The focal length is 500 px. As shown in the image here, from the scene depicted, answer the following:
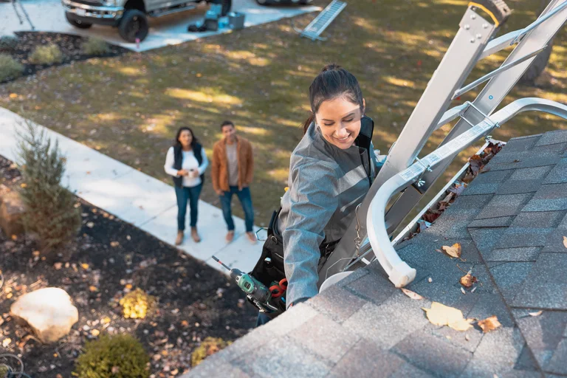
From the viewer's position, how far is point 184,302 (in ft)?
19.1

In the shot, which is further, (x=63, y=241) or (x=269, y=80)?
(x=269, y=80)

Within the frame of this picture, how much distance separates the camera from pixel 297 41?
1405 cm

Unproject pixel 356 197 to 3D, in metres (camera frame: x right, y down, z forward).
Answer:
(0.33, 0.04, 2.28)

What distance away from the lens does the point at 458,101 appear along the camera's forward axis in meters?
10.7

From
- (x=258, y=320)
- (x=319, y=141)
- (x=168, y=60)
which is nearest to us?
(x=319, y=141)

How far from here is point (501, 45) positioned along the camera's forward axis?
1743 mm

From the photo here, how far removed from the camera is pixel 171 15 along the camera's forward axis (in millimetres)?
15609

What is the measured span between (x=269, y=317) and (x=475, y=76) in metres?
11.8

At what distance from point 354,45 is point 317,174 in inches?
499

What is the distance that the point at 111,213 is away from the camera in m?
7.21

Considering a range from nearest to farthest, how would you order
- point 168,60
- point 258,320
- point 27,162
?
point 258,320 → point 27,162 → point 168,60

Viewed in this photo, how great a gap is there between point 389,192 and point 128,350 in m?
3.80

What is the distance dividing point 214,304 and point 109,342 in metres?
1.43

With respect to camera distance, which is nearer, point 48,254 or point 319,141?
point 319,141

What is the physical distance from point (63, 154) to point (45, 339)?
370 cm

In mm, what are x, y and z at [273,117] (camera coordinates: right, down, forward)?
(-200, -1445, 10062)

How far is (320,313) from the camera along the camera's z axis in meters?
1.62

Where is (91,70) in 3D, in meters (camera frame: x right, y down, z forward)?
(-4.43, -2.73, 11.54)

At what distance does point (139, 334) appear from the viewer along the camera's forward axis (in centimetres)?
540

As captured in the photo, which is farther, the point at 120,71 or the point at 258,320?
the point at 120,71

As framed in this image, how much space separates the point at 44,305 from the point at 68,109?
569 cm

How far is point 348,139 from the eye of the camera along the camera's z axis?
2066 mm
